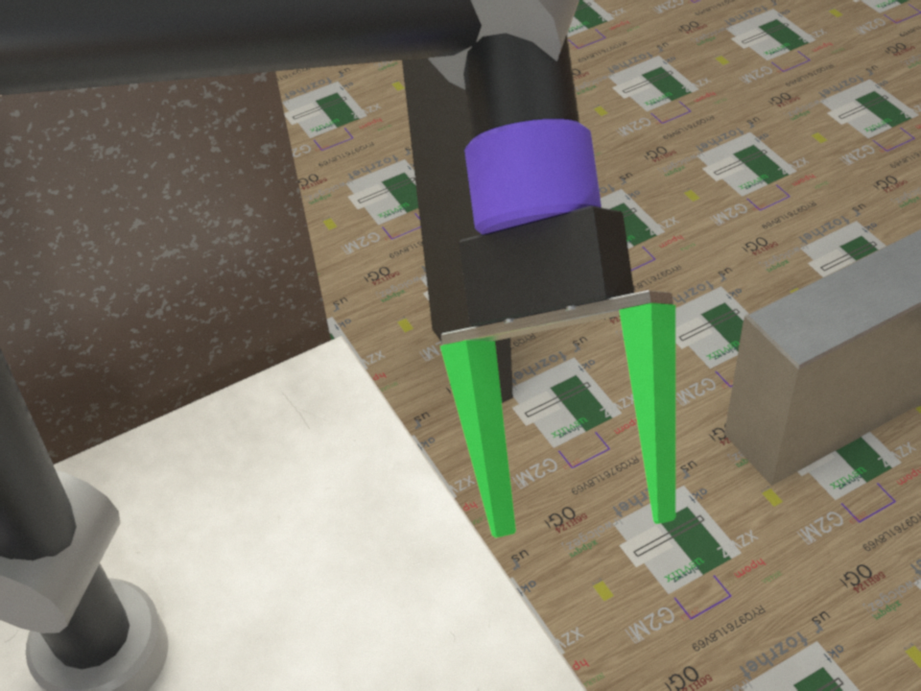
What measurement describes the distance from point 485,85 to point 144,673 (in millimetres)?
467

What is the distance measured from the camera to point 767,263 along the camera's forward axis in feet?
7.482

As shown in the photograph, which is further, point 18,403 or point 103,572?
point 103,572

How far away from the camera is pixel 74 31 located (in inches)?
18.86

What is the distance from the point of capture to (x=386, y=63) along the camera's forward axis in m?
2.764

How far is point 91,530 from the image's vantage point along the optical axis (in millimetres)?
726

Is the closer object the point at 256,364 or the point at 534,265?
the point at 534,265

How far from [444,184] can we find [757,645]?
2.683ft

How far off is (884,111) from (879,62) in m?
0.171

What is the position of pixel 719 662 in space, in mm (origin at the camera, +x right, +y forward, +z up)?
(373, 1759, -457)

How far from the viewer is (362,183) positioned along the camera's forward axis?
2.497m

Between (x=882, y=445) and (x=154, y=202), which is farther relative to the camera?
(x=882, y=445)

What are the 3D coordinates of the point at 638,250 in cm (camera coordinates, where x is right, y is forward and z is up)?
(33.9, 232.4, 18.2)

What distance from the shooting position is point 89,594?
2.458ft

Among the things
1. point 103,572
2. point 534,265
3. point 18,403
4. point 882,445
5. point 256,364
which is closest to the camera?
point 534,265

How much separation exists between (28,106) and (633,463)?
136.0 cm

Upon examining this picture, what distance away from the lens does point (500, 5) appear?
0.549m

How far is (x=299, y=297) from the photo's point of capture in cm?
106.6

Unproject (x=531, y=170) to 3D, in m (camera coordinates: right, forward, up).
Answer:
(0.032, 0.549, 0.079)

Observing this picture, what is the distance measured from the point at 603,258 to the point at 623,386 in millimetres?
1581

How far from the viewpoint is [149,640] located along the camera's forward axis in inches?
31.73

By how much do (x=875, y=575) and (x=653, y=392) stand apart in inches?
57.18

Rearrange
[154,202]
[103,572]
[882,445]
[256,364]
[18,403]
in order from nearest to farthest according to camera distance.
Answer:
[18,403] → [103,572] → [154,202] → [256,364] → [882,445]
